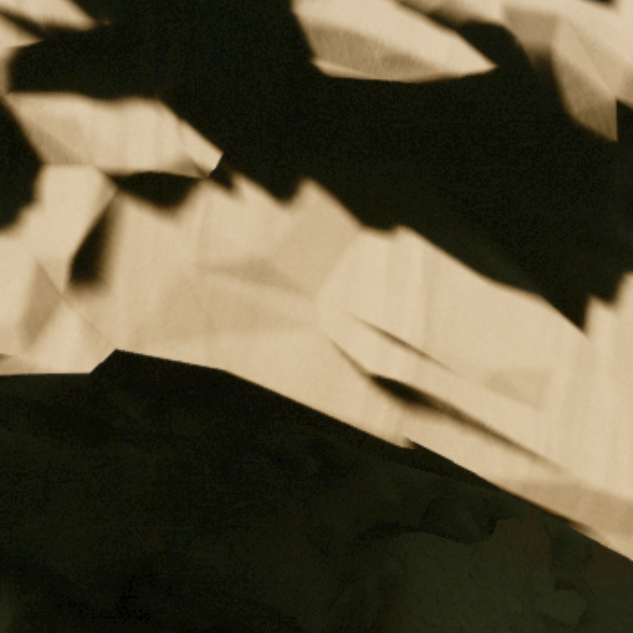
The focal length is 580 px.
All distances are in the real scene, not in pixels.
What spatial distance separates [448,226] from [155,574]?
784cm

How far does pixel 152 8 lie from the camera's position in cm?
634

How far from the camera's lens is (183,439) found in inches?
377

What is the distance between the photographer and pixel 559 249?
23.2 feet

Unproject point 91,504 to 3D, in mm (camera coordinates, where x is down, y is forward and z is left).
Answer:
(2969, 10176, 3580)

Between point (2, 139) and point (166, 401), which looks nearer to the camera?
point (2, 139)

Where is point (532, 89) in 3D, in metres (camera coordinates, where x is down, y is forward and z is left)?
(-2.53, 5.95, -2.40)

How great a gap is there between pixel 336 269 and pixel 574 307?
10.2 ft

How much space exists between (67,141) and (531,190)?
5.42 metres

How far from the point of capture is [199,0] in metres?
6.17

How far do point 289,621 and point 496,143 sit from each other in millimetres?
8690

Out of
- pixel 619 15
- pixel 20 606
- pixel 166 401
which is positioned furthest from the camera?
pixel 20 606

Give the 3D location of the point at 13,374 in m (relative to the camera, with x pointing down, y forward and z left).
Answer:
(0.54, 6.31, 3.03)

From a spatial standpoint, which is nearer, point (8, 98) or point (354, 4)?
point (354, 4)

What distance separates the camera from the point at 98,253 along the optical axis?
252 inches

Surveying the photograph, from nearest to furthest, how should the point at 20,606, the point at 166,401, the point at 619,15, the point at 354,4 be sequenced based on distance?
the point at 354,4 → the point at 619,15 → the point at 166,401 → the point at 20,606

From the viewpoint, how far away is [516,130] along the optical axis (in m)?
6.22

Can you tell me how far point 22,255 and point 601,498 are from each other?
694 centimetres

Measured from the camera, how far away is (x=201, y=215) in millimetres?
6565

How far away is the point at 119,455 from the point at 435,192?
6692 millimetres

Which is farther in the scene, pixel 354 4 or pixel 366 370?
pixel 366 370

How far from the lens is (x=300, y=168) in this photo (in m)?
6.72

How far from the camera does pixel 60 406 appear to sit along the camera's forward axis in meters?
7.75
